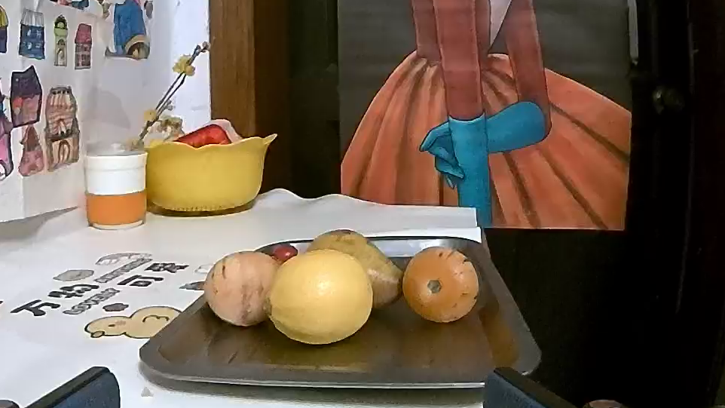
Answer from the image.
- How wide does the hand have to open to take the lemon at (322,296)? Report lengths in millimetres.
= 58
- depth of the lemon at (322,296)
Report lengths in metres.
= 0.308
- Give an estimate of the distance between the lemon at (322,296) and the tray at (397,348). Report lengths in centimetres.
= 5.3
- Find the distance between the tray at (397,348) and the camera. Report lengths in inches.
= 12.4
